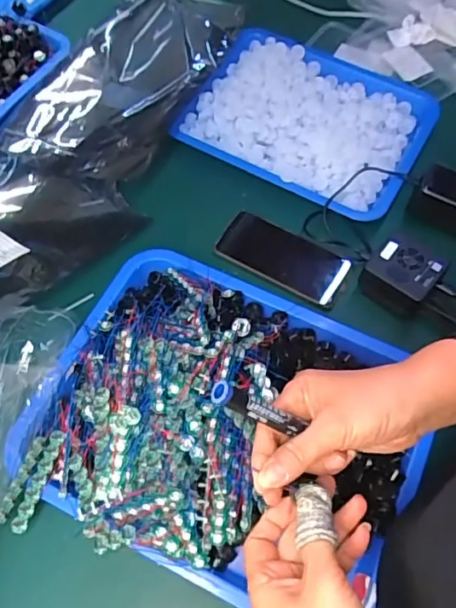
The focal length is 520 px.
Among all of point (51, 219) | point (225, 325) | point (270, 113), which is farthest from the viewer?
point (270, 113)

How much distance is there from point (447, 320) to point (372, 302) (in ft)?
0.29

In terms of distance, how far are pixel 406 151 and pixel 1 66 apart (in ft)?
1.91

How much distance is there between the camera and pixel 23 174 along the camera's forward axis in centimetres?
70.3

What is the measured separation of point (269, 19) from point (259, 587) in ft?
2.69

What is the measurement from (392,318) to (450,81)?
0.41 metres

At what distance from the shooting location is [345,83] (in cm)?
76.9

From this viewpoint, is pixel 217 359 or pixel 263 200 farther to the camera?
pixel 263 200

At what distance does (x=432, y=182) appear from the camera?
0.66m

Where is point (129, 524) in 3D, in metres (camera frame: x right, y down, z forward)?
(-0.084, 0.187, 0.441)

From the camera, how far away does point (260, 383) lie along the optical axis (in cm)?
52.7

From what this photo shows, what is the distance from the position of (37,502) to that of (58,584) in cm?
7.9

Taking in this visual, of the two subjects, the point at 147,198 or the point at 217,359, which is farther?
the point at 147,198

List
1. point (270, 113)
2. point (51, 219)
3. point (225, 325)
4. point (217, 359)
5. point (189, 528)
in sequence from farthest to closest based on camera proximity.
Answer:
1. point (270, 113)
2. point (51, 219)
3. point (225, 325)
4. point (217, 359)
5. point (189, 528)

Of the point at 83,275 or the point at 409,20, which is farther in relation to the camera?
the point at 409,20

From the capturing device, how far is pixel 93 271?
64.0cm

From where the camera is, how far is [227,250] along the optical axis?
26.17 inches

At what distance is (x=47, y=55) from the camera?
75.9 centimetres

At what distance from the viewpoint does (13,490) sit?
48.7cm

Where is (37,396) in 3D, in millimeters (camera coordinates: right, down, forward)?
(-192, 94, 525)

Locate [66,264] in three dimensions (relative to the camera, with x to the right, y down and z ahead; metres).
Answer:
(-0.195, -0.047, 0.633)

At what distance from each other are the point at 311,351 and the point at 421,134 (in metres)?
0.39

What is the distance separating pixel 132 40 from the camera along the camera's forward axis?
788 millimetres
